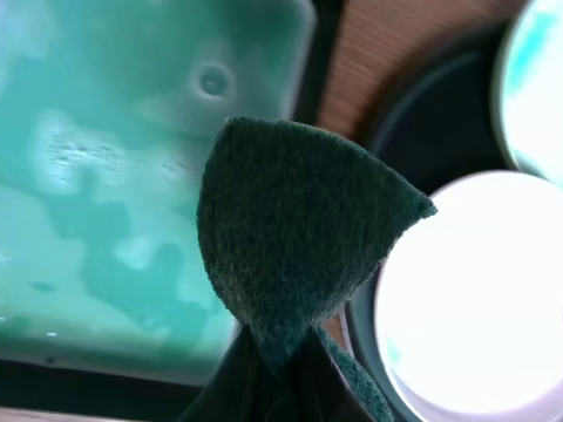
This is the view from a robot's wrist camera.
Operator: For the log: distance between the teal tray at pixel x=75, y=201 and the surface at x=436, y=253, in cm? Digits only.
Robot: 23.7
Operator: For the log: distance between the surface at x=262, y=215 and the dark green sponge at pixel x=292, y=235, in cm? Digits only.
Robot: 0.9
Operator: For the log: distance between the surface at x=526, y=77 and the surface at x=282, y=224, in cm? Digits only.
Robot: 28.0
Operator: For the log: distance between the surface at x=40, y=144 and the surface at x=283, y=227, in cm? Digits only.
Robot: 17.8
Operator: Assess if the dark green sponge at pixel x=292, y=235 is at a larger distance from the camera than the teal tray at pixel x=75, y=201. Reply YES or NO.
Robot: NO
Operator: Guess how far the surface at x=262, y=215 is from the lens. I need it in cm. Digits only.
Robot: 8.9
